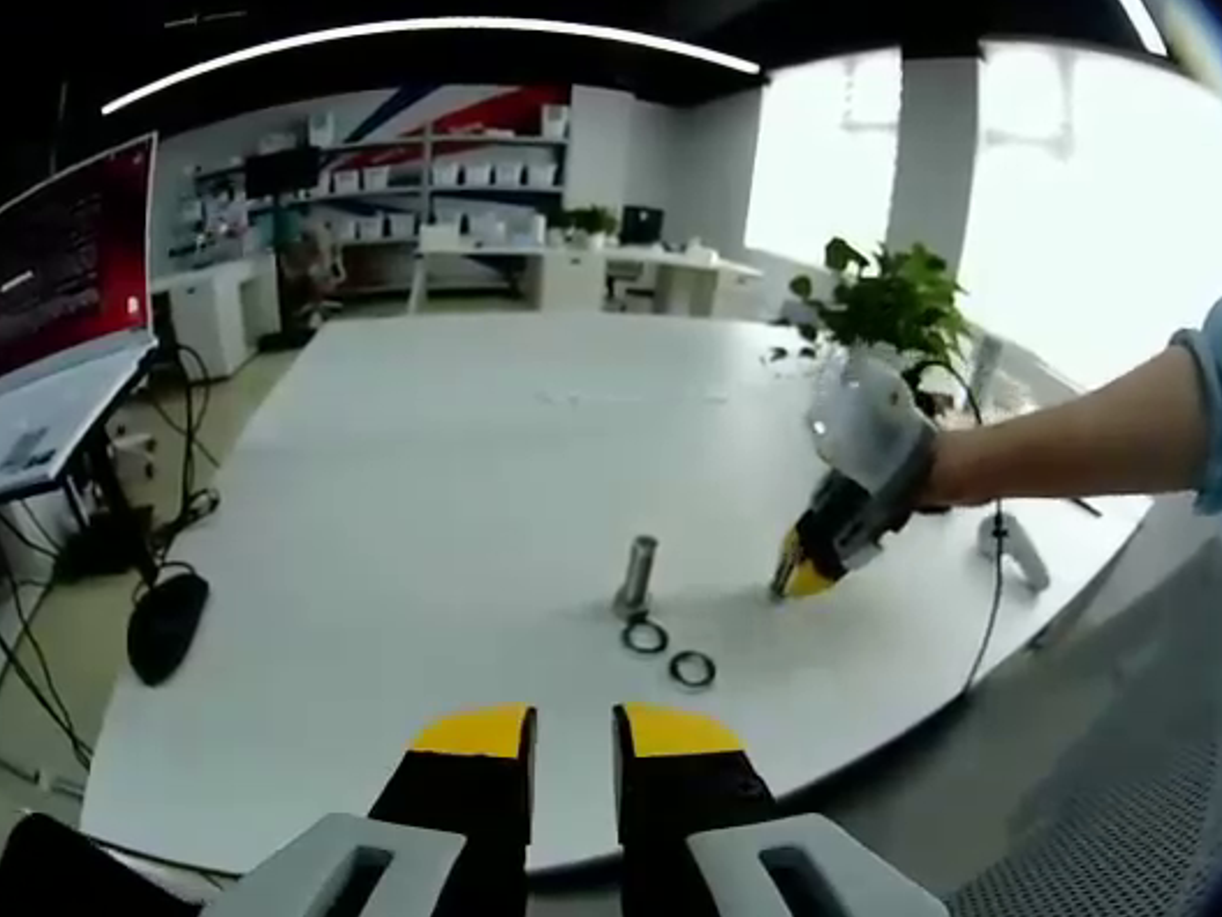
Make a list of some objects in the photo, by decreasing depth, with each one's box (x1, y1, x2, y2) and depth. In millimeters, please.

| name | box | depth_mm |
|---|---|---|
| white storage bin | [542, 104, 569, 139] | 4503 |
| computer monitor | [620, 206, 664, 245] | 3619 |
| green potted plant | [553, 204, 620, 248] | 3249 |
| computer monitor | [245, 146, 322, 199] | 2870 |
| green potted plant | [789, 239, 970, 415] | 779 |
| silver metal cylinder | [613, 535, 657, 618] | 367 |

